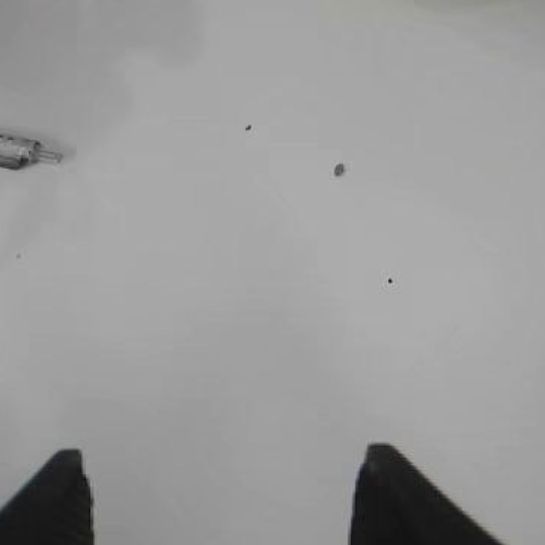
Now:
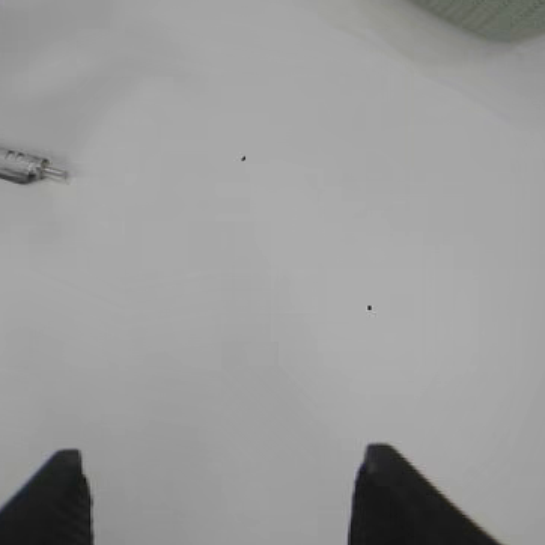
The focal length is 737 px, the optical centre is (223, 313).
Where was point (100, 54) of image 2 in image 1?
[87, 24]
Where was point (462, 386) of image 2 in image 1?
[488, 358]
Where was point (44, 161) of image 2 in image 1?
[36, 144]
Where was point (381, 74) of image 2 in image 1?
[390, 27]
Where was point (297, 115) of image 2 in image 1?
[301, 78]
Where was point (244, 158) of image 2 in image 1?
[251, 127]
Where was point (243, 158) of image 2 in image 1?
[249, 127]
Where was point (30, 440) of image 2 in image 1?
[41, 437]
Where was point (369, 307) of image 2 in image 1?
[388, 279]
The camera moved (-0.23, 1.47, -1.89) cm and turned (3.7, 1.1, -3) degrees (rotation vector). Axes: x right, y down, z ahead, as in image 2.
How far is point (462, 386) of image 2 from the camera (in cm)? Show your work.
In image 1: (488, 358)
Lens distortion: small
Corrected for the turn = (488, 358) rotated by (-3.7, -1.1, 3) degrees = (470, 419)
Parallax in y = 419 - 386 = 33 px
Pixels from centre = 419 - 313 = 106 px
Depth = (focal length * move down - pixels from centre * move ahead) / parallax = (737 * 1.47 - 106 * (-1.89)) / 33 = (1083.39 - (-200.34)) / 33 = 1283.73 / 33 = 38.9 cm
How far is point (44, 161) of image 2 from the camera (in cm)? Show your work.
In image 1: (36, 144)
Lens distortion: small
Corrected for the turn = (36, 144) rotated by (-3.7, -1.1, 3) degrees = (31, 183)
Parallax in y = 183 - 161 = 22 px
Pixels from centre = 183 - 313 = -130 px
Depth = (focal length * move down - pixels from centre * move ahead) / parallax = (737 * 1.47 - (-130) * (-1.89)) / 22 = (1083.39 - 245.7) / 22 = 837.69 / 22 = 38.1 cm
